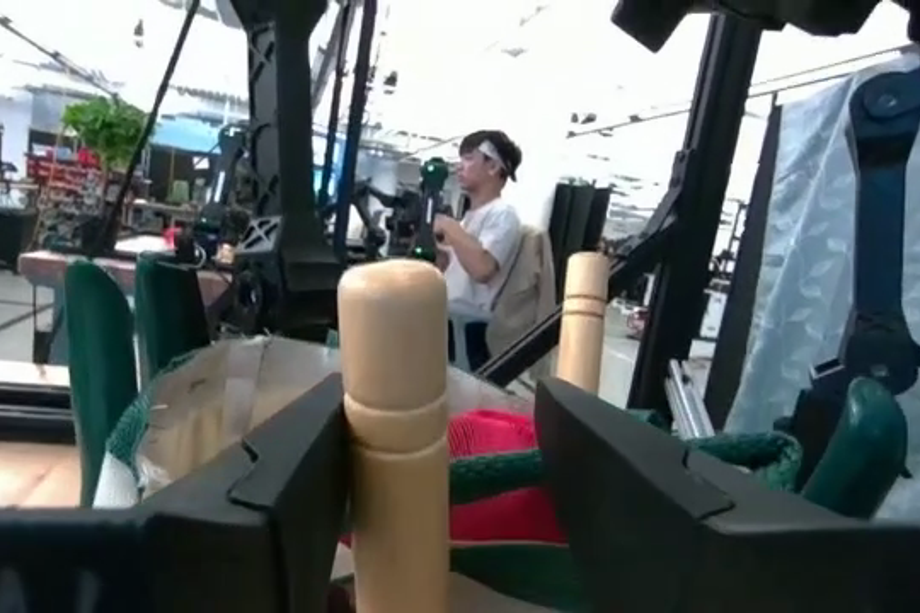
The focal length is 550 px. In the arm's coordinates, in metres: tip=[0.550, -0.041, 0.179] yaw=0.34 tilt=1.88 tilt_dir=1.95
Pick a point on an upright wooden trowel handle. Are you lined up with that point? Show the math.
Upright wooden trowel handle: at (392, 392)
Going straight down, the gripper lands at: (438, 466)
Gap right in the picture ~ -0.011 m
Gap up in the picture ~ -0.025 m (measured in the arm's xy plane; from this camera angle, the point appears above the landing spot)
Picture right, in the arm's axes = (cos(yaw), sin(yaw)) = (cos(0.34), sin(0.34)) = (0.943, 0.333)
Picture up, in the arm's axes = (-sin(yaw), cos(yaw)) = (-0.333, 0.943)
Move = gap right * picture right + gap up * picture up = -0.011 * (0.943, 0.333) + (-0.025) * (-0.333, 0.943) = (-0.002, -0.027) m
Target = tip + move = (0.550, -0.041) + (-0.002, -0.027) = (0.548, -0.068) m
Length of the move = sqrt((-0.002)**2 + (-0.027)**2) = 0.027 m
Lined up (within 0.02 m)? 0.027 >= 0.02, so no
